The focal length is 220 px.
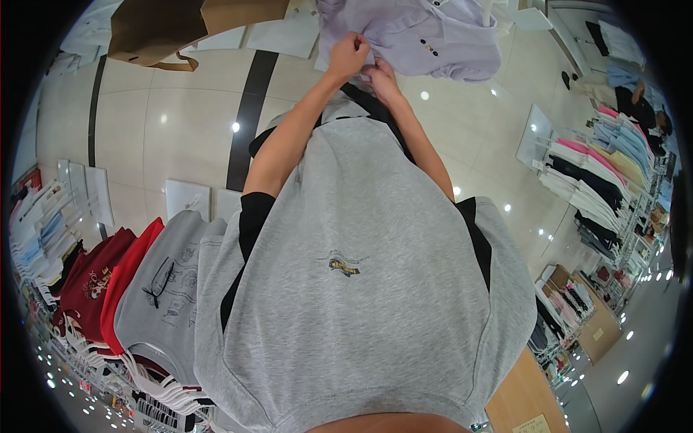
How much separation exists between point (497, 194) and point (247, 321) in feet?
7.164

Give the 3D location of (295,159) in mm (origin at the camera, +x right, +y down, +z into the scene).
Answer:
(-91, -110, 357)

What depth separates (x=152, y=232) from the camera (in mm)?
566

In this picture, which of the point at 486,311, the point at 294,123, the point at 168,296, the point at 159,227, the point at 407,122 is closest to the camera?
the point at 486,311

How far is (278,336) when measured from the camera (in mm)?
167

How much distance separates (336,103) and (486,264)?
1.393 ft

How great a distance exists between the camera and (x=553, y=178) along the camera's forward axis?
1.240 metres

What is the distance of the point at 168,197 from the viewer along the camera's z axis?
4.042 ft

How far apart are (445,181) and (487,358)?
33.5 centimetres

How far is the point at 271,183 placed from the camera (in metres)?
0.325

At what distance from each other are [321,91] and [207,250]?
1.094ft

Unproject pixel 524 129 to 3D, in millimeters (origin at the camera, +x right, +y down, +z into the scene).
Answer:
(1643, -900, 1443)

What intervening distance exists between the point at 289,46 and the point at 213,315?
1.377 meters

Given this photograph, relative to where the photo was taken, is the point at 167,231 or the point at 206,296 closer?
the point at 206,296

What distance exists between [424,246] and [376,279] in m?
0.061

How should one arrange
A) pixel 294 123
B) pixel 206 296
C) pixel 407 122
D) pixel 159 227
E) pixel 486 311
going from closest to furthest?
pixel 486 311 < pixel 206 296 < pixel 294 123 < pixel 407 122 < pixel 159 227

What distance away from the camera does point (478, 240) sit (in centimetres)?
22.9

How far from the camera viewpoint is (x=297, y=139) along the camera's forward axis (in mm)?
347

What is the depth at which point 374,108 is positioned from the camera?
0.426 meters

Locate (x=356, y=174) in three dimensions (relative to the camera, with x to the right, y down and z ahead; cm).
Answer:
(1.0, -7.4, 32.2)

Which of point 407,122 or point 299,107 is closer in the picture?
point 299,107

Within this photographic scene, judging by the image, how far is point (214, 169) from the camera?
123.1 centimetres

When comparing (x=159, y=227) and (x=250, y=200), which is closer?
(x=250, y=200)
